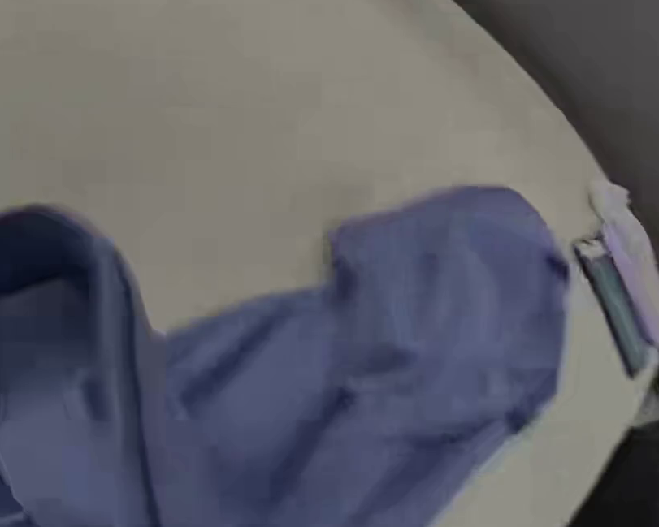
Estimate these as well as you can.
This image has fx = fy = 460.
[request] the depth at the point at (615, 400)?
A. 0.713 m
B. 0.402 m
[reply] B
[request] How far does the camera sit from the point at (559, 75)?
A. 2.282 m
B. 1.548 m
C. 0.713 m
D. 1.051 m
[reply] C
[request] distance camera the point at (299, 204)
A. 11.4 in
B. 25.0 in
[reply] A
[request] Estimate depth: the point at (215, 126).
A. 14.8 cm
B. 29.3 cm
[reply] B
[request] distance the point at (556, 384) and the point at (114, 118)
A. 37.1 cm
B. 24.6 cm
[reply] A
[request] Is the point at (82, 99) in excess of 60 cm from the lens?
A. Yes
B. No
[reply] B
